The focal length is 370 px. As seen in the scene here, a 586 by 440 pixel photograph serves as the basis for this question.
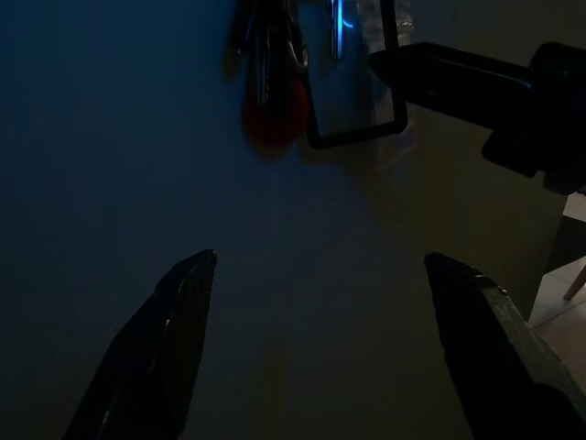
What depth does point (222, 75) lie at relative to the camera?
205 mm

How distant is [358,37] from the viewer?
227mm

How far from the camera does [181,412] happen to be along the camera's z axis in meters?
0.080

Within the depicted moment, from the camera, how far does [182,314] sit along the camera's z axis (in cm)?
8.1

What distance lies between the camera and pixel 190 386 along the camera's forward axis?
87 millimetres

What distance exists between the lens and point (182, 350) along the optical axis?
0.080 m

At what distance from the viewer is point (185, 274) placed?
0.295 ft

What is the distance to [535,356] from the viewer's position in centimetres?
6.6

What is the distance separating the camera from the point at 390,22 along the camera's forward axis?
0.751 ft
